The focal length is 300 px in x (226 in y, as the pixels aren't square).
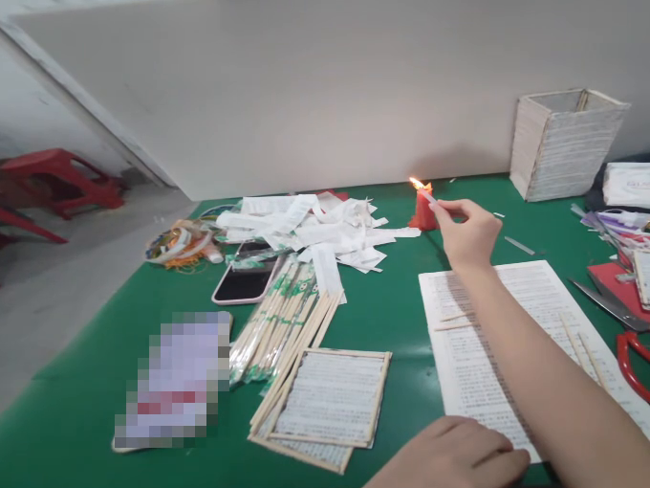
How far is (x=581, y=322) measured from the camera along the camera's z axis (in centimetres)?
28.9

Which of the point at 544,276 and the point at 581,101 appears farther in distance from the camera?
the point at 581,101

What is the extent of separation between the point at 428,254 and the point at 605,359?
0.279 meters

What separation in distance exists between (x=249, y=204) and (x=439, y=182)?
37.1 centimetres

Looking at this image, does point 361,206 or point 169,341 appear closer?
point 169,341

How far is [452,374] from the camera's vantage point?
0.301 metres

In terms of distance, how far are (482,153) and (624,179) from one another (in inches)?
9.99

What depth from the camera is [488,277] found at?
11.30 inches

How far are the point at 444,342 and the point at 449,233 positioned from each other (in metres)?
0.167

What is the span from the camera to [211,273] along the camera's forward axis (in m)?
0.549

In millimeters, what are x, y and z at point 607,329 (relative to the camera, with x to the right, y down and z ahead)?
(313, 132, 272)

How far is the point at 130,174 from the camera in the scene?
2.853 m

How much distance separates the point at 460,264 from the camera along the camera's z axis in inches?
11.92

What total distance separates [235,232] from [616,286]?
0.560 m

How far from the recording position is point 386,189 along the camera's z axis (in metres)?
0.626

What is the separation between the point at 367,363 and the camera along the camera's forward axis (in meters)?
0.341

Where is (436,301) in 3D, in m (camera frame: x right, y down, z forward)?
(0.144, 0.101, 0.373)

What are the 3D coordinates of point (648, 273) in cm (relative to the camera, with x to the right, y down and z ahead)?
(40.7, 5.3, 28.9)

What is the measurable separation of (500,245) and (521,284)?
9.2cm

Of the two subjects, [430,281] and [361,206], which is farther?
[361,206]

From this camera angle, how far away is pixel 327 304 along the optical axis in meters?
0.429
